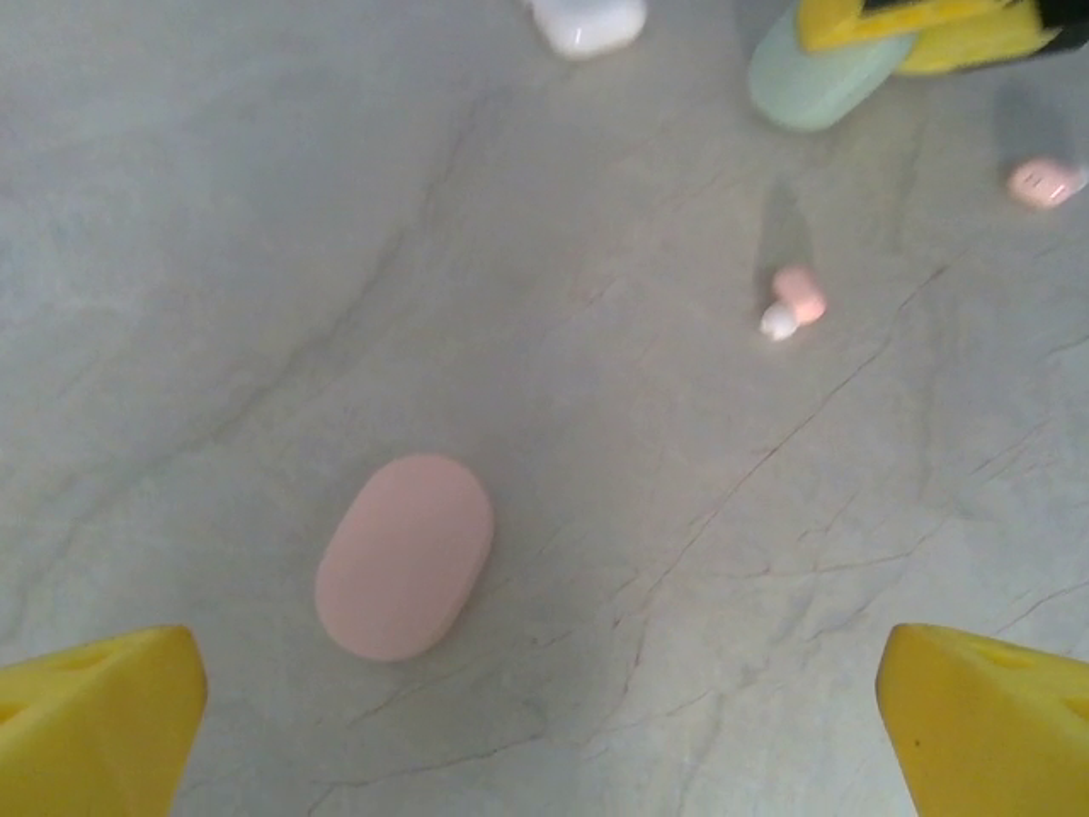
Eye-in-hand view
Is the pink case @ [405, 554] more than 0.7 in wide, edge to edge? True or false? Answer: True.
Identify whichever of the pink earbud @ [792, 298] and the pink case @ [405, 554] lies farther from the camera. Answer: The pink earbud, it's more distant.
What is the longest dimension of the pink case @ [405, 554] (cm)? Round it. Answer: 6 cm.
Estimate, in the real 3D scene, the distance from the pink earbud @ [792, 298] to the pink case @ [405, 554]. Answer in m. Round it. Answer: approx 0.15 m
